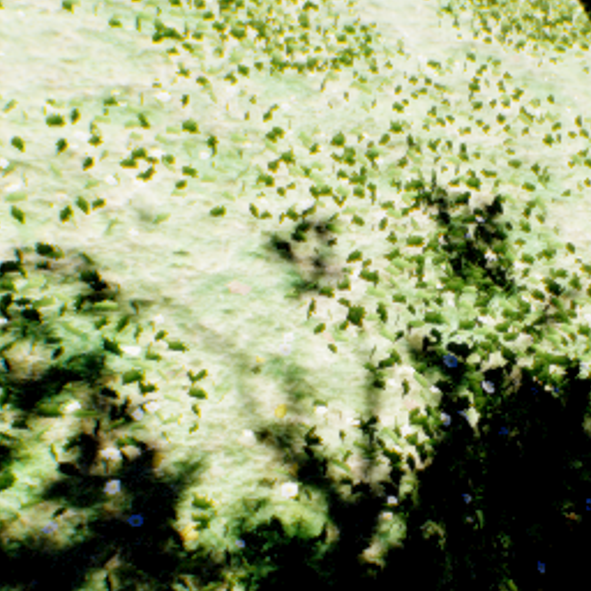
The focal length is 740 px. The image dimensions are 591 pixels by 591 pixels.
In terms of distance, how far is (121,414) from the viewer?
3864mm

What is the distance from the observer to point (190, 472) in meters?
3.67

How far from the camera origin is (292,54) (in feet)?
23.0

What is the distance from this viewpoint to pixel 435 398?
13.9 ft

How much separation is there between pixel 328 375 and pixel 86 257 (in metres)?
1.54

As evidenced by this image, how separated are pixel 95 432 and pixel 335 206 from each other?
250cm

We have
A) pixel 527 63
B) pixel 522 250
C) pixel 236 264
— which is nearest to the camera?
pixel 236 264

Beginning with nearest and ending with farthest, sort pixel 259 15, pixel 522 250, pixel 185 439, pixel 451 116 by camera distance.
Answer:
pixel 185 439 < pixel 522 250 < pixel 451 116 < pixel 259 15

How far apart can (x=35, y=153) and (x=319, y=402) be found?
2.60 m

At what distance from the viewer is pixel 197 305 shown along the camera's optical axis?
4.50m

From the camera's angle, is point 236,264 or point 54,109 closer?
point 236,264

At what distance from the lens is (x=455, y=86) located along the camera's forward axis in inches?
288

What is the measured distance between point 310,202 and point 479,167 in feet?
5.85

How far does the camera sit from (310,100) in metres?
6.51

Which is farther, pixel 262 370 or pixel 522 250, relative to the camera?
pixel 522 250

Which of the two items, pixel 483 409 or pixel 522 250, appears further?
pixel 522 250

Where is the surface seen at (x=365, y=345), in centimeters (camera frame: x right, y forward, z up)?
(44, 448, -31)

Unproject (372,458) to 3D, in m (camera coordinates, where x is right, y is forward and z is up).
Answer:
(0.42, 3.86, -0.86)

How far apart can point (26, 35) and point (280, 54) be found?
77.6 inches

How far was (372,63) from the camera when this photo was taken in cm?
720

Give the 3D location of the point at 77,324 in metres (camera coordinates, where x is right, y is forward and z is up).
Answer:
(-1.12, 4.26, -0.17)

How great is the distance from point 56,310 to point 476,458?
2.40 m

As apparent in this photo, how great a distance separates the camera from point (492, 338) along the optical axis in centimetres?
456
